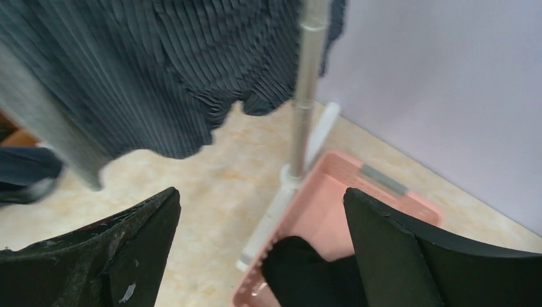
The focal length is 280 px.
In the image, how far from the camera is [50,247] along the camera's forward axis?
0.072 metres

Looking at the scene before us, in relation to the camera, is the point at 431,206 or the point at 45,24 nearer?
the point at 45,24

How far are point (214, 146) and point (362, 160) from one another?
0.300 metres

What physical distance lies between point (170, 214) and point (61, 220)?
0.509 metres

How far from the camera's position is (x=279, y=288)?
0.416 metres

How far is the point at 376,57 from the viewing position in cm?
43.6

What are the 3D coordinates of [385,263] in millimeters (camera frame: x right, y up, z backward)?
(42, -40, -100)

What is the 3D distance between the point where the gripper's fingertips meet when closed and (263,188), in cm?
38.1

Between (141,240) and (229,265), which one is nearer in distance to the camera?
(141,240)

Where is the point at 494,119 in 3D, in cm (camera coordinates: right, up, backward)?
(31.4, 5.0, -38.5)

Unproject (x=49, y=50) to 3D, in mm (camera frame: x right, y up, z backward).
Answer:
(-155, 73, -190)

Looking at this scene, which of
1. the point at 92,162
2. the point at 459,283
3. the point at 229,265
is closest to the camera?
the point at 459,283

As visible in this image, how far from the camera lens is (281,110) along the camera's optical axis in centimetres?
60.0

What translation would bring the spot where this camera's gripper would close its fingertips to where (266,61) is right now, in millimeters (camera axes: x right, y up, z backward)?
(-1, 112, -121)

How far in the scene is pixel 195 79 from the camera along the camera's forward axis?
0.826ft

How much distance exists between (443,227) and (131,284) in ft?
1.782

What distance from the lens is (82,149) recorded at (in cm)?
26.1

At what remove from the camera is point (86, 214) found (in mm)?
507

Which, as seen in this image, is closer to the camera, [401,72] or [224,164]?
[401,72]

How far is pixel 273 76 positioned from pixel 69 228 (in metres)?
0.474

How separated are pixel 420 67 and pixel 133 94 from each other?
14.98 inches

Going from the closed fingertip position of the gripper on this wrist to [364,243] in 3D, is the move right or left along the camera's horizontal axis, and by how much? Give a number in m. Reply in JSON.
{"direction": "right", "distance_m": 0.045}

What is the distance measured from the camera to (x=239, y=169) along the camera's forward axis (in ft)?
1.787

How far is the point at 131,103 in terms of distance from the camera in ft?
0.823

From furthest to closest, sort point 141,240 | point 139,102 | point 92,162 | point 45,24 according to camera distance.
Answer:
point 92,162
point 139,102
point 45,24
point 141,240

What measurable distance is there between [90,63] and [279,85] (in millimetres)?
175

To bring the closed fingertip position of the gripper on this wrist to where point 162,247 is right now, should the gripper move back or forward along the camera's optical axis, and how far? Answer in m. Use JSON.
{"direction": "back", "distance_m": 0.027}
